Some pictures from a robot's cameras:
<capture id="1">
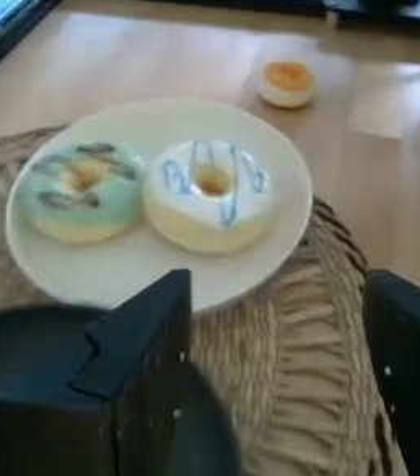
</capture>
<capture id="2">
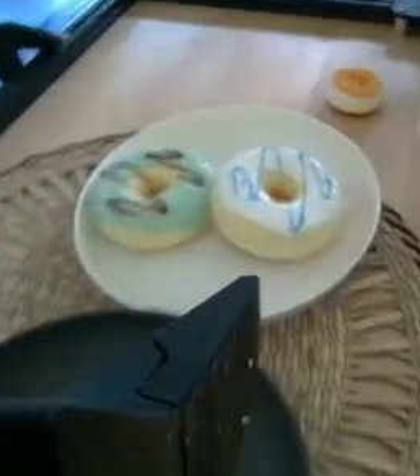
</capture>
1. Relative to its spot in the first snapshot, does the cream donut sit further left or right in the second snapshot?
right
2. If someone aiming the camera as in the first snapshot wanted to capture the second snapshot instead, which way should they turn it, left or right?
left
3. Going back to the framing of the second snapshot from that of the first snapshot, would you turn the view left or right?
left
